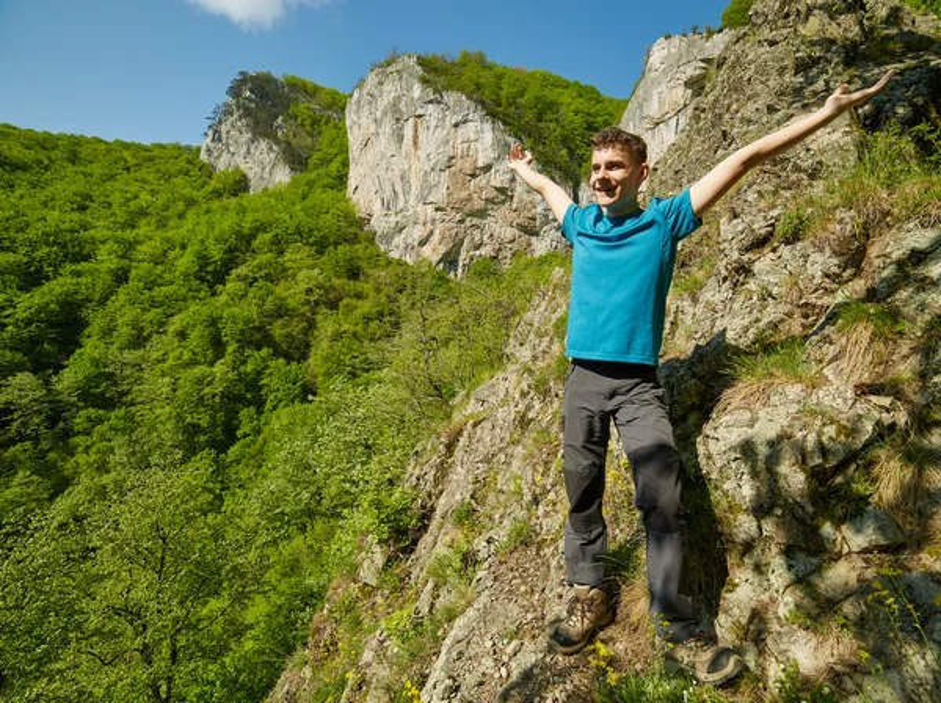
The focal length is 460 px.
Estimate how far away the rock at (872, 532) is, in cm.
213.3
